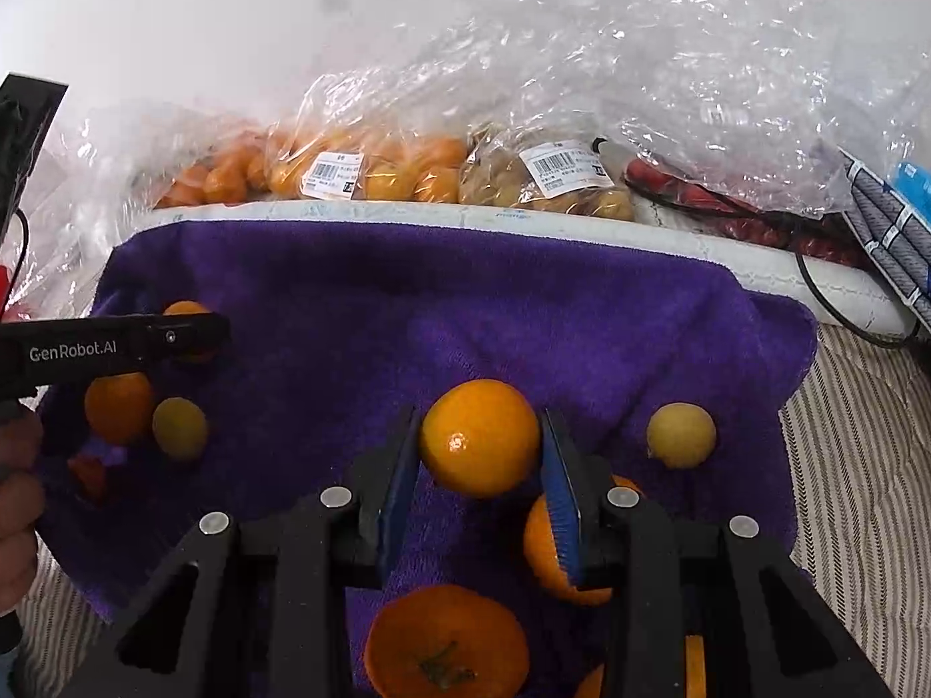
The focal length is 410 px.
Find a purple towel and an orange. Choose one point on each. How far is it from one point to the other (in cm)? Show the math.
Purple towel: pixel (354, 323), depth ≈ 19.0 cm
Orange: pixel (480, 440), depth ≈ 10.1 cm
Gap across the image ≈ 6.6 cm
Depth gap = 19.0 - 10.1 = 8.9 cm
Distance = √(gap across the image² + depth gap²) = √(6.6² + 8.9²) = 11.1 cm
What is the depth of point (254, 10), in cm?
26.4
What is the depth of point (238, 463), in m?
0.139
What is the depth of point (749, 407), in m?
0.118
